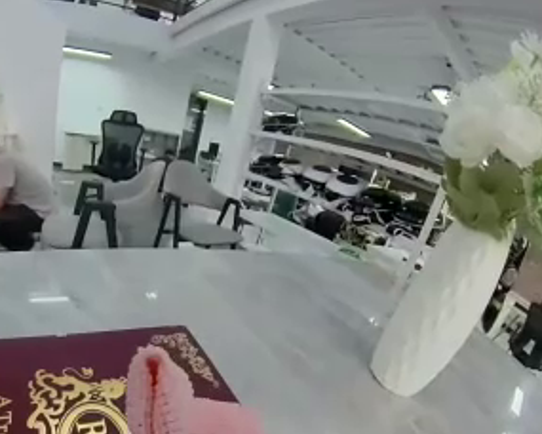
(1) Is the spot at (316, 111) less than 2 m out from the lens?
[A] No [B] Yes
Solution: A
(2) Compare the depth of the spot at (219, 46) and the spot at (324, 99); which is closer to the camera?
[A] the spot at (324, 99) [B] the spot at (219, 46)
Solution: A
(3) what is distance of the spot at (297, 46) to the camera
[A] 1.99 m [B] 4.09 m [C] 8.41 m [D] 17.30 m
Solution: B
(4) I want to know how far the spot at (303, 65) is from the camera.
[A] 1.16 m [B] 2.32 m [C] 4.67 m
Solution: C
